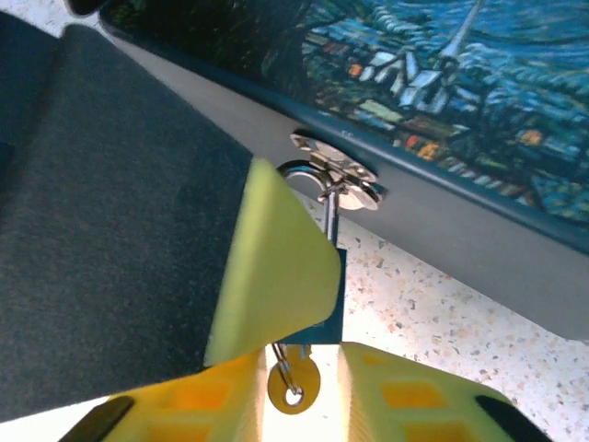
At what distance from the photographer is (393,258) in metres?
0.160

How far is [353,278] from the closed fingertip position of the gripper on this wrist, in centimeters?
7.5

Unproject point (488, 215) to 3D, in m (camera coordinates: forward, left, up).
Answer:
(0.073, -0.039, 0.002)

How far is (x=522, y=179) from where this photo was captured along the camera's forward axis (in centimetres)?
6.7

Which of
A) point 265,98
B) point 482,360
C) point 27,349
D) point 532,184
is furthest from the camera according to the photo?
point 482,360

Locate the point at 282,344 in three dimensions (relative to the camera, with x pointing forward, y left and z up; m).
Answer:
(0.084, 0.003, -0.028)

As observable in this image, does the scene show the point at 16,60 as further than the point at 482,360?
No

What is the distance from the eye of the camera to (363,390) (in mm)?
65

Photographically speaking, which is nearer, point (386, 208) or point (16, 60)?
point (16, 60)

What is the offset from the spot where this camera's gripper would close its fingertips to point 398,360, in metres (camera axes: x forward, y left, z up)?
(-0.016, -0.021, 0.005)

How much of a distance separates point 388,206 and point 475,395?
0.183ft

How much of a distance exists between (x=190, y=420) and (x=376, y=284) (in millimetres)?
116

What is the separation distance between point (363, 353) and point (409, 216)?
4.2 cm

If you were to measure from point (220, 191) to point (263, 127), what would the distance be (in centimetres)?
5.2

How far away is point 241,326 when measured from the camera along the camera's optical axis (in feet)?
0.191

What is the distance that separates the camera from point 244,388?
0.218ft

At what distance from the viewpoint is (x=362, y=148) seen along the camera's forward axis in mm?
80

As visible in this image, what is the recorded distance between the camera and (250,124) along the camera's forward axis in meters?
0.111

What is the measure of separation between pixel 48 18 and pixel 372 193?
244mm

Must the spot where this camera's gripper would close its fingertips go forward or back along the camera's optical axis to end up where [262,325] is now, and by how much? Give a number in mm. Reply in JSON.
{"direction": "back", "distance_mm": 31}

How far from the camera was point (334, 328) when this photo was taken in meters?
0.085

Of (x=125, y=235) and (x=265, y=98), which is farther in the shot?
(x=265, y=98)

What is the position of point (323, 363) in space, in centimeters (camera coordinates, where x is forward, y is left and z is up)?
(16.0, -1.2, -6.2)

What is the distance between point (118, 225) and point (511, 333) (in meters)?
0.155

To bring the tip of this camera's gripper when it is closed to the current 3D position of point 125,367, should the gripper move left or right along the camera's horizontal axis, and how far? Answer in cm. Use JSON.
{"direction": "left", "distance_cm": 2.6}

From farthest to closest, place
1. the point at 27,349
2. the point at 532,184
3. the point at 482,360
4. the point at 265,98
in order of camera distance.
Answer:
the point at 482,360, the point at 265,98, the point at 532,184, the point at 27,349

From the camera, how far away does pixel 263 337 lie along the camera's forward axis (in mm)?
63
